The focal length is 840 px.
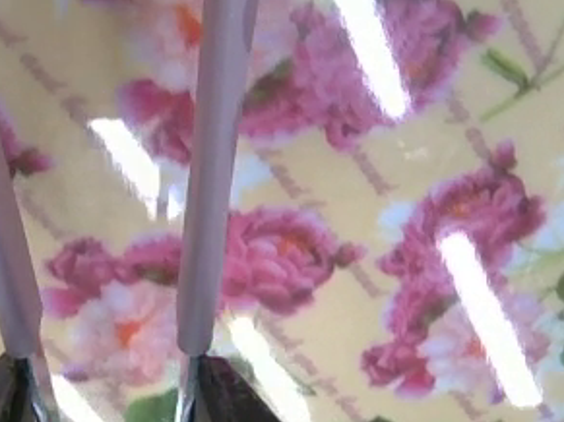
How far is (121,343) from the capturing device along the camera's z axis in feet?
0.627

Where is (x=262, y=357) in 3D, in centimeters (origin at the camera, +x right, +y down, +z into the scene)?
(-0.5, 3.5, 19.9)

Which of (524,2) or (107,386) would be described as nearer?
(524,2)

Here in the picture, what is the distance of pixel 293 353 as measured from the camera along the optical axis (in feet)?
0.657

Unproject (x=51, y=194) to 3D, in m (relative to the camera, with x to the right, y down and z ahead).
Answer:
(-0.047, -0.003, 0.167)

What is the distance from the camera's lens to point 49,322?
0.605ft

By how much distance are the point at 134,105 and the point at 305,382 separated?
85 mm

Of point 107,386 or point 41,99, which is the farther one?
point 107,386

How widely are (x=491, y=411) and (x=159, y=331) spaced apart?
9.0 cm

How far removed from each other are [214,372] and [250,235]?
55 mm

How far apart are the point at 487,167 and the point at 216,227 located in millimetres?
57

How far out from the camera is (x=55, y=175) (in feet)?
0.538

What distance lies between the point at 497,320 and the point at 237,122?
0.083m

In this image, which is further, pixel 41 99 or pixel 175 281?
pixel 175 281

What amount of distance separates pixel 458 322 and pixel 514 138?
0.158 ft

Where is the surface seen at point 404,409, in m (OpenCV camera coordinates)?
(0.030, 0.050, 0.218)

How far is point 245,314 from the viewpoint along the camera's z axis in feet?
0.628

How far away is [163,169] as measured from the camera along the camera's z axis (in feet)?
0.549

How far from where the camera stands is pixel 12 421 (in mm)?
108

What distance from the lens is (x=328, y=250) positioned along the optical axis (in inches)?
7.29

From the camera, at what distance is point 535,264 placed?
0.197 m
